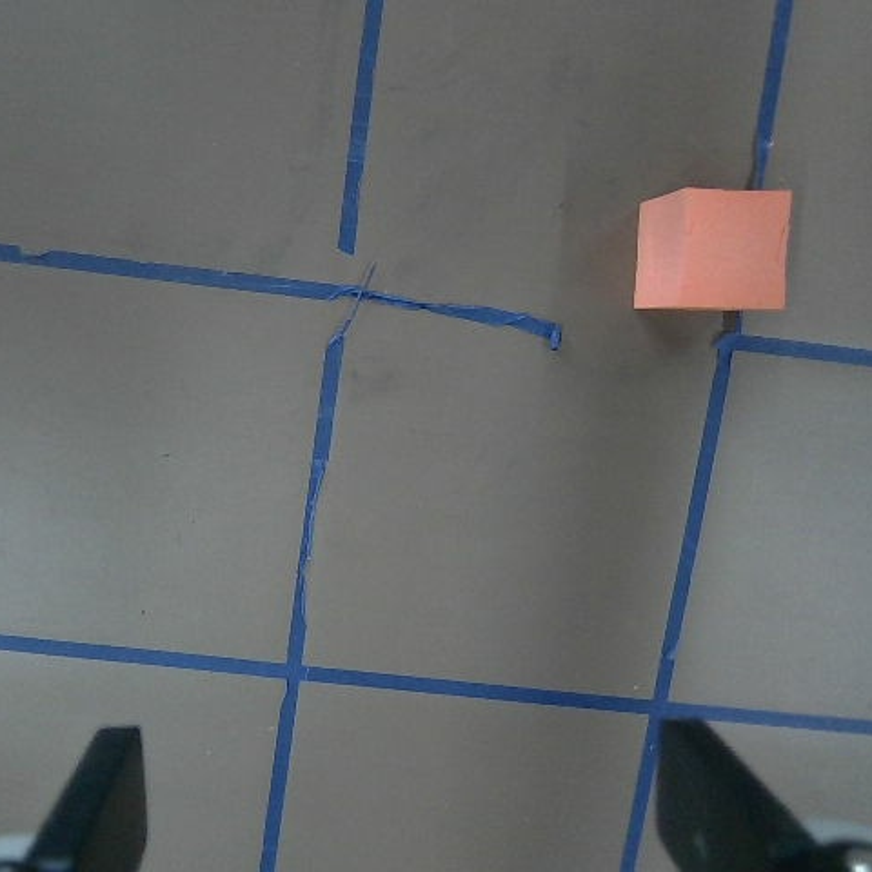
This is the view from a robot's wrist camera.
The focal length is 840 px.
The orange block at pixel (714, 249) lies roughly 14.8 in from the fingertips.
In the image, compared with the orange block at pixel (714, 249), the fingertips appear lower.
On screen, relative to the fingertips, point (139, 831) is lower.
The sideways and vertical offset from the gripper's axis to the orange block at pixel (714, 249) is 7.3 in to the right and 5.0 in up.
